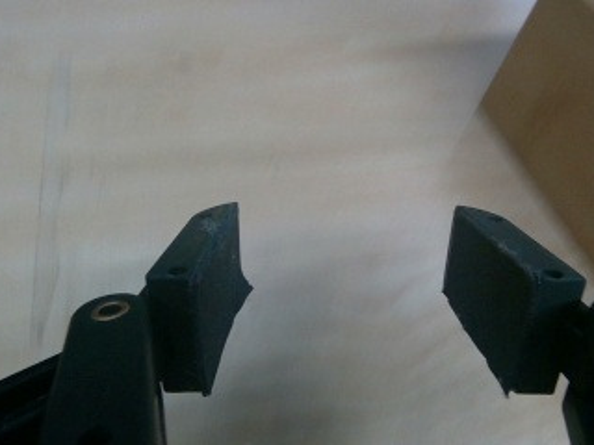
Q1. I need the actual distance from the spot at (251, 221) to the spot at (43, 188), not the on-screen one. Answer in m.
A1. approx. 0.091m

Q2. how far past the spot at (320, 305) is the spot at (43, 188), depth-wise
Answer in m.
A2. approx. 0.023m

Q3. What's the camera's distance to the spot at (485, 208) (m)?
A3. approx. 0.179m

Q4. i need the depth for the spot at (251, 221)
Answer in m.
A4. approx. 0.171m

Q5. What's the range from the camera to the spot at (442, 395) (m)?
A5. approx. 0.137m

Q6. What distance separates the spot at (19, 314) from the camera (m)?
A6. approx. 0.147m

